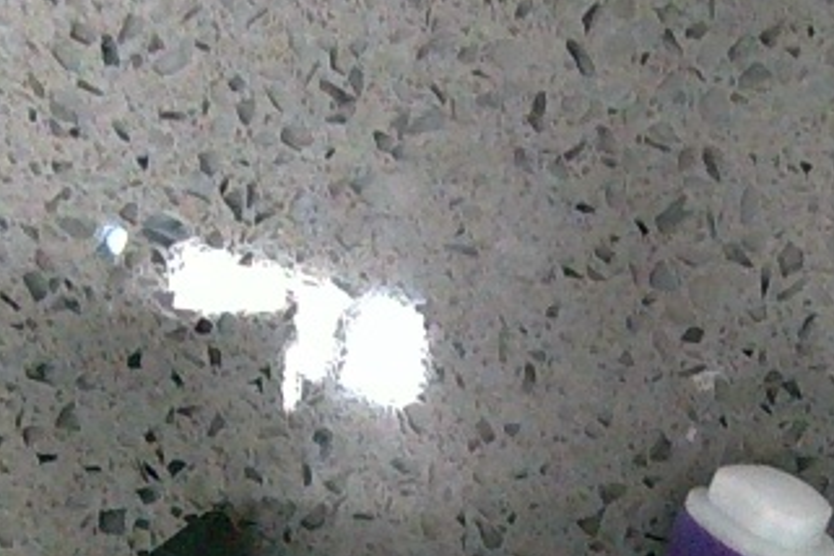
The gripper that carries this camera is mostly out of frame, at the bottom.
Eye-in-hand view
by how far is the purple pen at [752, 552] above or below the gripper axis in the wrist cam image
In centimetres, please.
Up by 0.6cm

